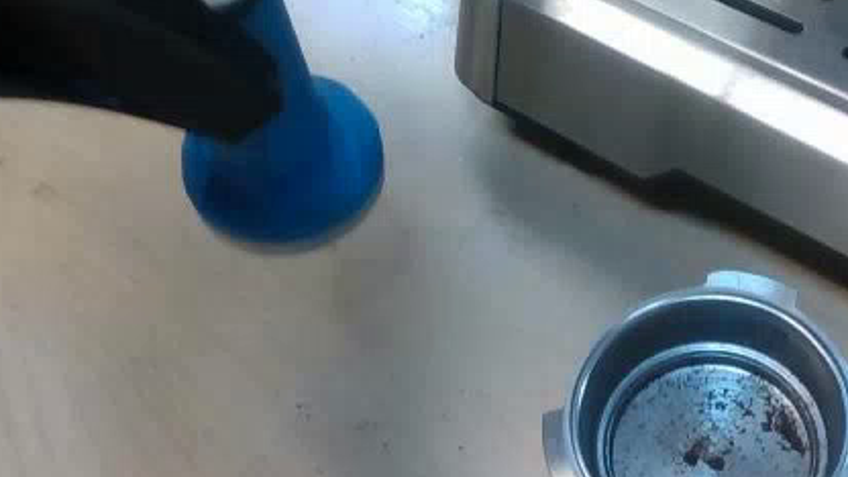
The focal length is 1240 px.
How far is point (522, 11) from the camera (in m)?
0.34
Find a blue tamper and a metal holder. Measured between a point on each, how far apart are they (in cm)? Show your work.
Blue tamper: at (286, 184), depth ≈ 29.4 cm
Metal holder: at (708, 433), depth ≈ 26.5 cm
Difference in the image plane ≈ 11.1 cm
Depth difference = 29.4 − 26.5 = 2.9 cm
Distance = √(difference in the image plane² + depth difference²) = √(11.1² + 2.9²) = 11.5 cm
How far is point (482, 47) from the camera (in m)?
0.35
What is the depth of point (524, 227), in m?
0.36
